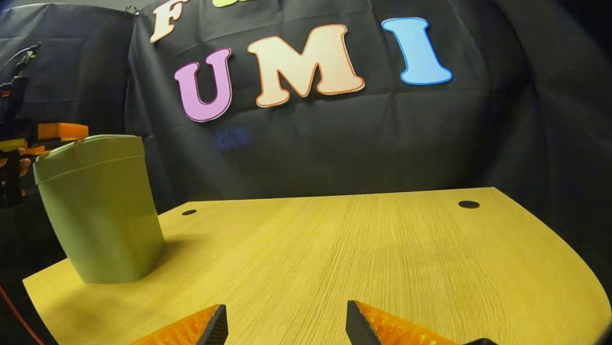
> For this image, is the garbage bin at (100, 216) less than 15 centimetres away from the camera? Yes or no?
No.
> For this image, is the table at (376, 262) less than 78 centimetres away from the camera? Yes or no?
Yes.
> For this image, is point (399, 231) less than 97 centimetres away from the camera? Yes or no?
Yes.
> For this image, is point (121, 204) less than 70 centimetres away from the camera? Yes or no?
Yes.
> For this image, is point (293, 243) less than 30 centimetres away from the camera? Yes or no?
No.
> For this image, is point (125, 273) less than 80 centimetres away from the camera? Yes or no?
Yes.
